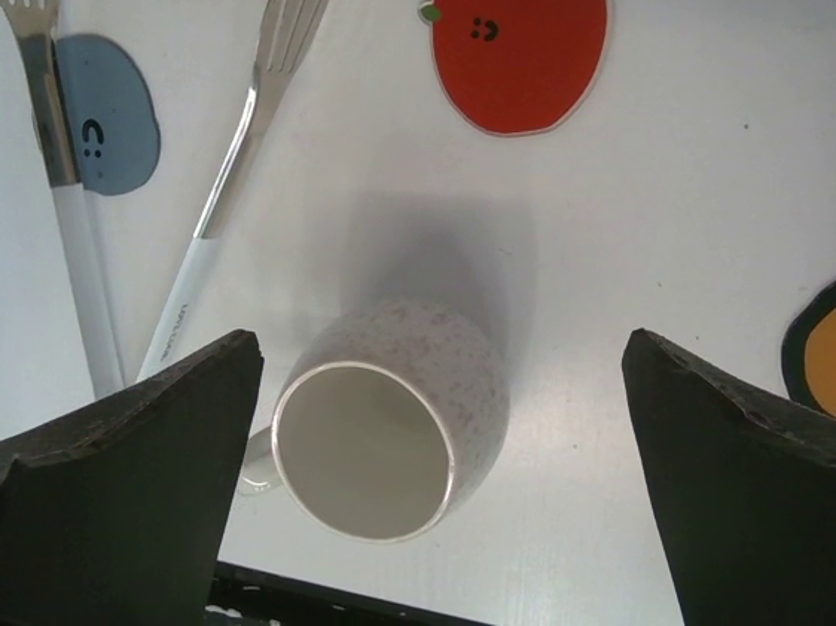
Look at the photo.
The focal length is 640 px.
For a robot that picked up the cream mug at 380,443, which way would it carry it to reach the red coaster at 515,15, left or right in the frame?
Right
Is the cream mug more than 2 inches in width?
Yes
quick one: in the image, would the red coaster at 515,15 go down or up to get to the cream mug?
Down
